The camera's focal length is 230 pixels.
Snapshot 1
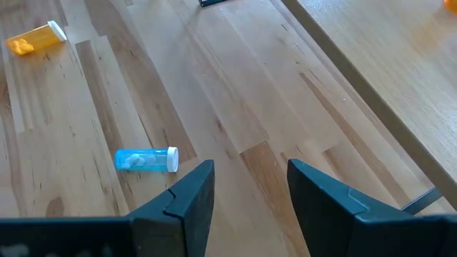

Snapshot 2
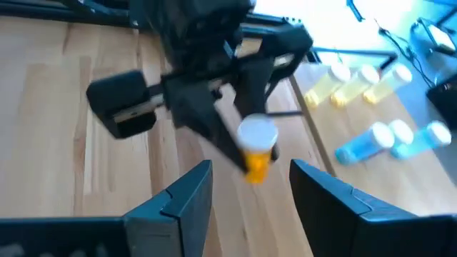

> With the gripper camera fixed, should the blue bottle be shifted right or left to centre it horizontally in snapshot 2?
Left.
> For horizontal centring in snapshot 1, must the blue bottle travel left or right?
Right.
